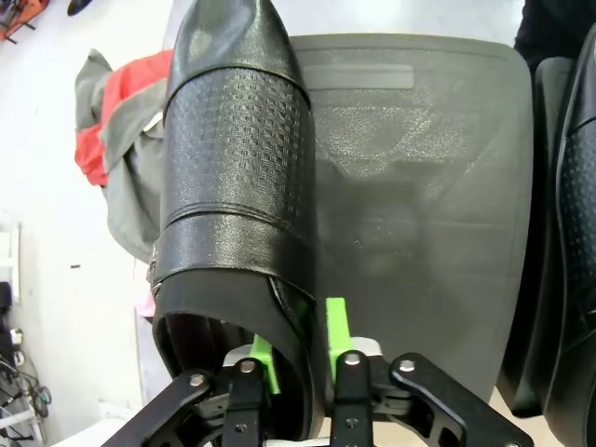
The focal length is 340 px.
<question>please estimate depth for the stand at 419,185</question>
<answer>It's 18 cm away.</answer>
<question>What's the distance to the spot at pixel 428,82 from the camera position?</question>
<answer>Maybe 17 cm.</answer>
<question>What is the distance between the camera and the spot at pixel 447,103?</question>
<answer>Depth: 17 cm.</answer>
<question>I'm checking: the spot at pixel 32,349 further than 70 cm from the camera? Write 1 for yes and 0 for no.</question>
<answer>1</answer>
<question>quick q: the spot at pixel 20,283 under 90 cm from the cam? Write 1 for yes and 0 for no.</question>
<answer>0</answer>
